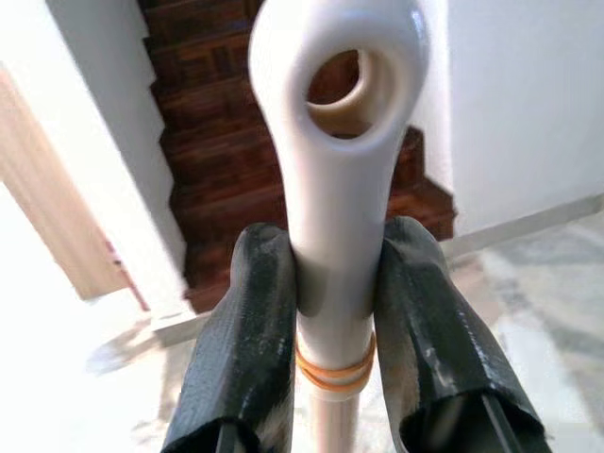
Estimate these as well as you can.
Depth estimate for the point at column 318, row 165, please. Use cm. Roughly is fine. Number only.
7

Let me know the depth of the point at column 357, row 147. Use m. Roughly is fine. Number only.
0.06

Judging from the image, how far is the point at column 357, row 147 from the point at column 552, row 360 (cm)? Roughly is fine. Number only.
102

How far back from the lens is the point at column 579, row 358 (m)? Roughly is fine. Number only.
0.85

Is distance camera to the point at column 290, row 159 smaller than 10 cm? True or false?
True

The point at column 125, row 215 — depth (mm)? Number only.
964

